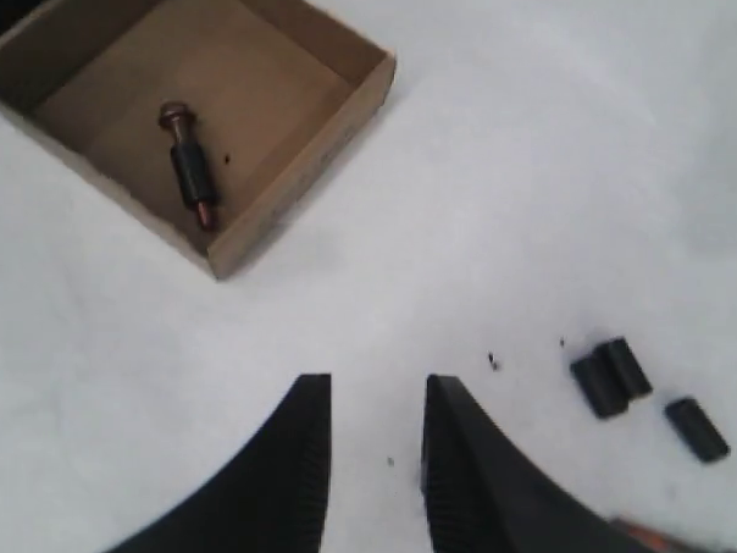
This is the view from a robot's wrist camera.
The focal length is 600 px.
3D dist point column 539, row 311 to point column 272, row 89 - 7.6 inches
depth at point column 539, row 311 - 13.0 inches
3D distance between point column 308, row 79 and point column 62, row 222 - 5.9 inches
